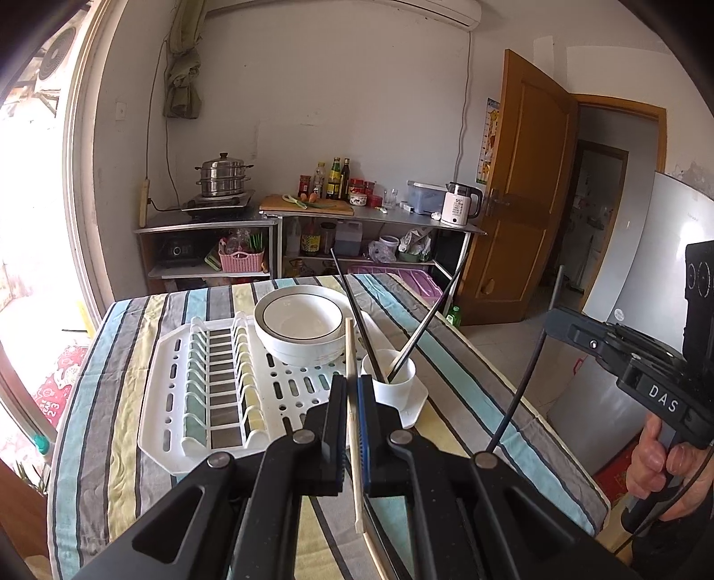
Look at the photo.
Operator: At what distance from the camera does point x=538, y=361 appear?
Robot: 1.63 m.
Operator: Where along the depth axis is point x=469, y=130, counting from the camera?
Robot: 1.46 m.
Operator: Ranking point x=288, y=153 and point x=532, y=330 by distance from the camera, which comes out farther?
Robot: Point x=532, y=330.
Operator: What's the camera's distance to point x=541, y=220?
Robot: 1.52 m.
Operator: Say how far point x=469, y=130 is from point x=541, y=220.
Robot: 0.80 m.
